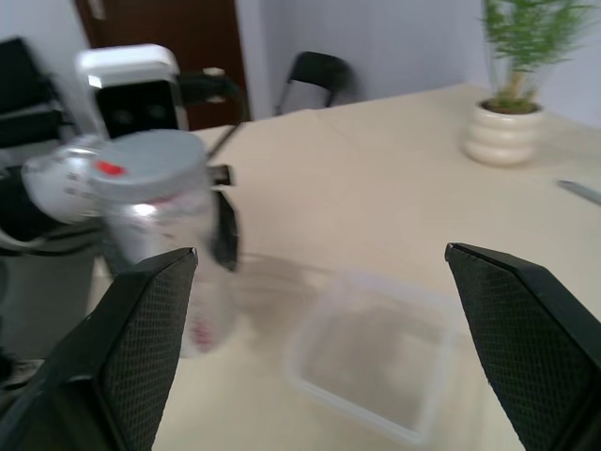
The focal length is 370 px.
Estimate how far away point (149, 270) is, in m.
0.078
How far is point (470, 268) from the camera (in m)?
0.092
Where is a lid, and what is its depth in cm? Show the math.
Pixel: (136, 176)
Endpoints: (91, 177), (205, 154)
Size in the image = √((205 - 91)² + (177 - 154)²) = 116 px
Actual size ≈ 4.9 cm
Distance = focal length × actual size / size in the image = 370 × 4.9 / 116 = 15.6 cm
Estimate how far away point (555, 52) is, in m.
0.494
